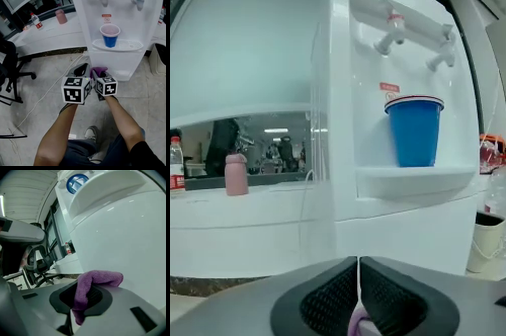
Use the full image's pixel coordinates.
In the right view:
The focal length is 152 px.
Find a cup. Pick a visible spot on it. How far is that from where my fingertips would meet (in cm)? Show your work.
Where the fingertips would meet: at (365, 253), depth ≈ 11.0 cm
Cup: at (414, 130), depth ≈ 15.8 cm
Forward = object depth - fingertip depth = 15.8 - 11.0 = 4.8 cm
Right of the fingertips ≈ 5.7 cm
Down from the fingertips ≈ -11.2 cm
Straight-line distance = √(forward² + right² + down²) = √(4.8² + 5.7² + (-11.2)²) = 13.5 cm
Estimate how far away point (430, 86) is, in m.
0.231
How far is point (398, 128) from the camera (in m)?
0.170
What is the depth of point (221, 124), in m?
0.659
